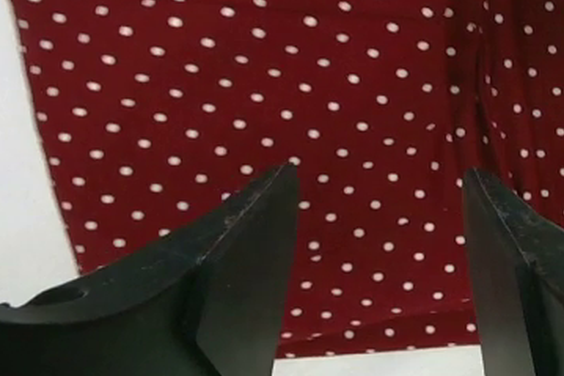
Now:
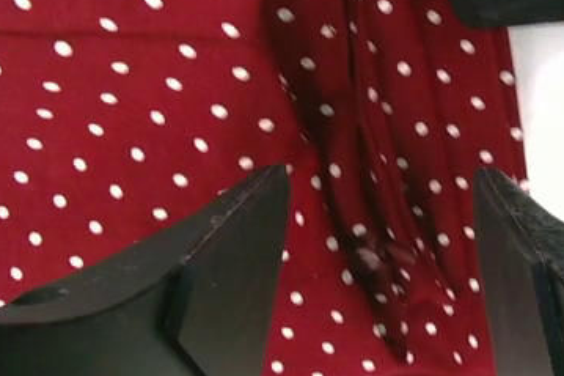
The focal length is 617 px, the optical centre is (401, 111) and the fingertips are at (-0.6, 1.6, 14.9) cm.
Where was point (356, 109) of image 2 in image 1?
[477, 88]
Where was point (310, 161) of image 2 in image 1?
[447, 121]
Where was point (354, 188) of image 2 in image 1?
[472, 145]
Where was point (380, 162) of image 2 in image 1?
[493, 128]
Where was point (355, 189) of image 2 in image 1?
[473, 147]
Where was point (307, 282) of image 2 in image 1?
[439, 215]
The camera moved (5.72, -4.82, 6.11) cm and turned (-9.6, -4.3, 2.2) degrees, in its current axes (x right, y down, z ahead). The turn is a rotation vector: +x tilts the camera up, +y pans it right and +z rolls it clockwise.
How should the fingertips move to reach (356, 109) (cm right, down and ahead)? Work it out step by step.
Match in image 1: (477, 88)
Lens distortion: small
Corrected for the turn = (477, 88) rotated by (9.6, 4.3, -2.2) degrees = (524, -22)
Shift in x = 524 - 356 = 168 px
Pixels from centre = 524 - 401 = 123 px
Depth = (focal length * move right - pixels from centre * move ahead) / shift = (617 * 5.72 - 123 * 6.11) / 168 = (3529.24 - 751.53) / 168 = 2777.71 / 168 = 16.5 cm
Right of the camera = (x - centre x) * depth / focal length = (356 - 401) * 16.5 / 617 = -1.2 cm
Down from the camera = (y - centre y) * depth / focal length = (109 - 111) * 16.5 / 617 = -0.1 cm
Offset = (right, down, depth) - fingertips = (-1.2, -0.1, 16.5) - (-0.6, 1.6, 14.9) = (-0.6, -1.7, 1.6) cm
Between the fingers? no
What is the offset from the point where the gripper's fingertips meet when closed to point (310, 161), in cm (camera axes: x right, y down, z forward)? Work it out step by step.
Match in image 1: (447, 121)
Lens distortion: small
Corrected for the turn = (447, 121) rotated by (9.6, 4.3, -2.2) degrees = (493, 14)
Shift in x = 493 - 310 = 183 px
Pixels from centre = 493 - 401 = 92 px
Depth = (focal length * move right - pixels from centre * move ahead) / shift = (617 * 5.72 - 92 * 6.11) / 183 = (3529.24 - 562.12) / 183 = 2967.12 / 183 = 16.2 cm
Right of the camera = (x - centre x) * depth / focal length = (310 - 401) * 16.2 / 617 = -2.4 cm
Down from the camera = (y - centre y) * depth / focal length = (161 - 111) * 16.2 / 617 = 1.3 cm
Offset = (right, down, depth) - fingertips = (-2.4, 1.3, 16.2) - (-0.6, 1.6, 14.9) = (-1.8, -0.3, 1.3) cm
Between the fingers? maybe
